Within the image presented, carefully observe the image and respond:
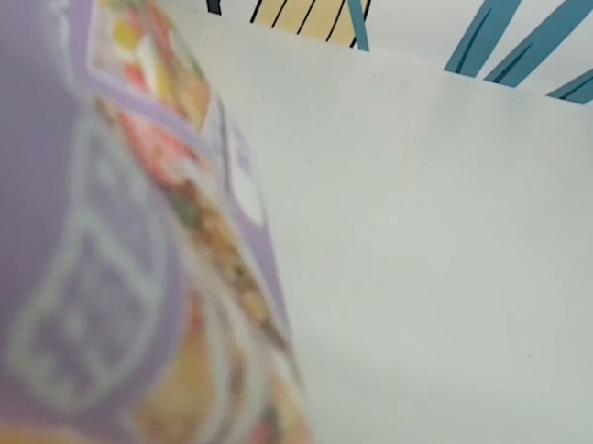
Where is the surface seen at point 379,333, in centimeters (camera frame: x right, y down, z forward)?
(3.4, 4.7, 28.6)

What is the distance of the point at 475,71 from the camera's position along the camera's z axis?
504 millimetres

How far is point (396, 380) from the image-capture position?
10.62 inches

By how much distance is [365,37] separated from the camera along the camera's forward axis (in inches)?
19.56

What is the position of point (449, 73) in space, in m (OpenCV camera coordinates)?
(0.099, -0.093, 0.504)

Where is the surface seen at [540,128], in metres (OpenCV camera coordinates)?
(0.139, -0.048, 0.444)

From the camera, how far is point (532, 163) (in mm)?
415

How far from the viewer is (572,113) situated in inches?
18.37

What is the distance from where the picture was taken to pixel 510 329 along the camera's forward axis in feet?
1.016

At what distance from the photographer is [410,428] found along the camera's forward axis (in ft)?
0.831

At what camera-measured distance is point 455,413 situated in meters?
0.266

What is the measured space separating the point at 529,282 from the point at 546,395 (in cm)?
6.4

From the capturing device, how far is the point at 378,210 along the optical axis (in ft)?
1.149
